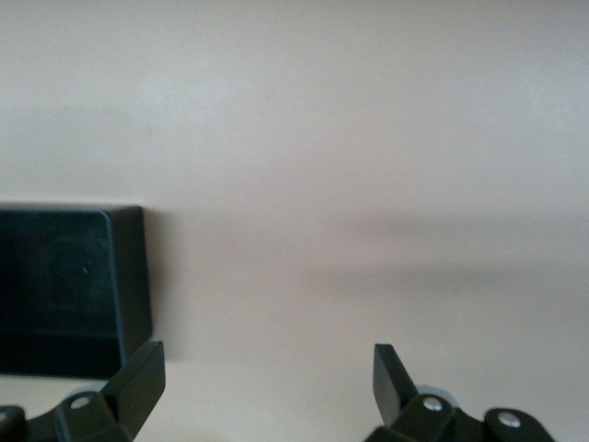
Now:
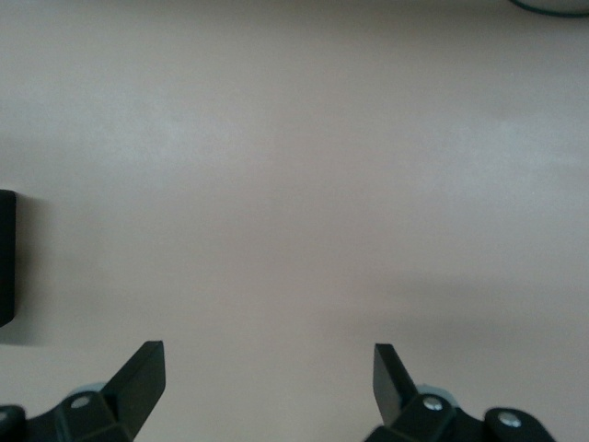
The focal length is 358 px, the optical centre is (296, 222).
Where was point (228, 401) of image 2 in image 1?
hidden
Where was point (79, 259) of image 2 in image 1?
[214, 270]
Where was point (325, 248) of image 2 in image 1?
[491, 241]
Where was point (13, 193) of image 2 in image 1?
[140, 208]
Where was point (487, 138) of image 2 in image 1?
out of view
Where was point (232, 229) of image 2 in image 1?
[382, 228]
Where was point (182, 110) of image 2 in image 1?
[319, 94]
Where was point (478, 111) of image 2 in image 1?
out of view
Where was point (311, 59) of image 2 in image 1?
[475, 15]
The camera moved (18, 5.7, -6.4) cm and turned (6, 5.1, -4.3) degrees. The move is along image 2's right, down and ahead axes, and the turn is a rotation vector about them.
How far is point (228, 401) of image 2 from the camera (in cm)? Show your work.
In image 1: hidden, so can't triangulate
Estimated depth ≈ 60.4 cm
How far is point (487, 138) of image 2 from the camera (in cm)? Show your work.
In image 1: out of view, so can't triangulate
Estimated depth ≈ 56.4 cm
